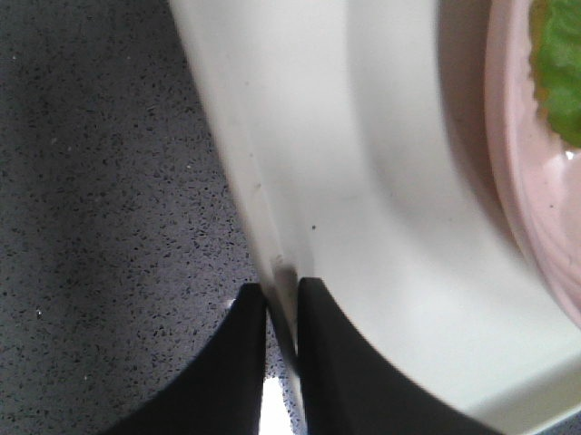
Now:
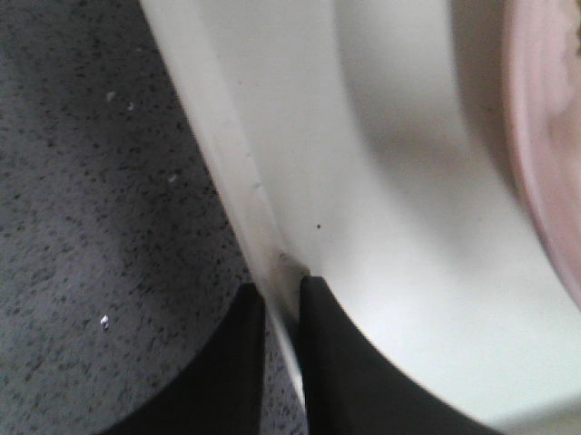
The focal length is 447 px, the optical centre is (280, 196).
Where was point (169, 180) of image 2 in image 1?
[95, 200]
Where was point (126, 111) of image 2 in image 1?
[65, 151]
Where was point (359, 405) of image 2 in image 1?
on the gripper
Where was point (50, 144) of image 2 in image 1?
[5, 175]
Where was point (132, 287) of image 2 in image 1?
[62, 282]
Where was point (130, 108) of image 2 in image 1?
[68, 149]
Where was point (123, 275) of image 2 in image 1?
[55, 272]
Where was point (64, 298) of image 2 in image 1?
[5, 293]
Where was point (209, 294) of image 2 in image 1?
[123, 284]
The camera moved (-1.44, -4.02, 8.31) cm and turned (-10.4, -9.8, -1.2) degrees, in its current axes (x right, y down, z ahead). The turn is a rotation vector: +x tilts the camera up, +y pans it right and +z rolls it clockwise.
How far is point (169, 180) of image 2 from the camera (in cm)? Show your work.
Match in image 1: (95, 200)
Lens distortion: small
Corrected for the turn = (95, 200) rotated by (10.4, 9.8, 1.2) degrees = (178, 117)
Shift in y = 117 - 180 = -63 px
Pixels from centre = 117 - 196 = -79 px
Depth = (focal length · move down - pixels from centre · move ahead) / shift = (447 · (-4.02) - (-79) · 8.31) / (-63) = (-1796.94 - (-656.49)) / (-63) = -1140.45 / (-63) = 18.1 cm
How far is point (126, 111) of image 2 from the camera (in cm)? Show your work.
Match in image 1: (65, 151)
Lens distortion: small
Corrected for the turn = (65, 151) rotated by (10.4, 9.8, 1.2) degrees = (149, 68)
Shift in y = 68 - 111 = -43 px
Pixels from centre = 68 - 196 = -128 px
Depth = (focal length · move down - pixels from centre · move ahead) / shift = (447 · (-4.02) - (-128) · 8.31) / (-43) = (-1796.94 - (-1063.68)) / (-43) = -733.26 / (-43) = 17.1 cm
